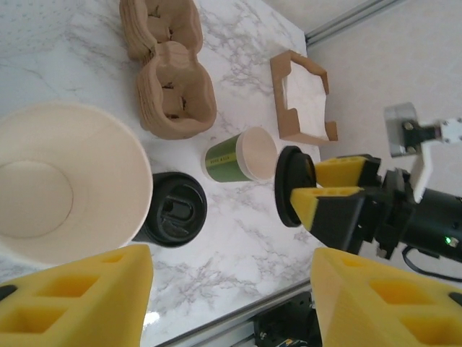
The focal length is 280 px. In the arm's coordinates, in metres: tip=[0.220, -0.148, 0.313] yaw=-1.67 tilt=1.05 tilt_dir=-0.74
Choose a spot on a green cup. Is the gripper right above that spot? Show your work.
Green cup: at (229, 157)
Going straight down, the gripper lands at: (28, 247)
Offset right in the image ≈ 0.221 m
Offset up in the image ≈ 0.134 m
Image right, in the arm's axes = (cos(yaw), sin(yaw)) = (cos(-1.67), sin(-1.67)) = (-0.099, -0.995)
Image up, in the arm's axes = (-sin(yaw), cos(yaw)) = (0.995, -0.099)
Move = offset right × image right + offset up × image up = 0.221 × (-0.099, -0.995) + 0.134 × (0.995, -0.099) = (0.111, -0.233) m
New position = tip + move = (0.220, -0.148) + (0.111, -0.233) = (0.331, -0.381) m
Distance to move = √(0.111² + (-0.233)²) = 0.258 m
Lined up (within 0.02 m)? 0.258 ≥ 0.02, so no
